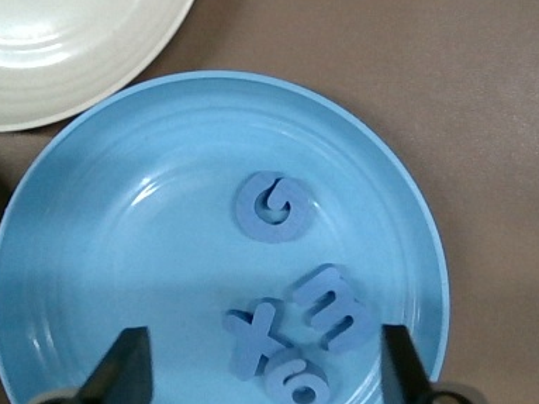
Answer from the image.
1. Is the blue plate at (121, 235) on the gripper's line, within 4 cm? Answer in JSON.
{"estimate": false}
2. Tell me the distance between the camera and the blue plate. (in cm) Answer in JSON.
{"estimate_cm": 25.6}
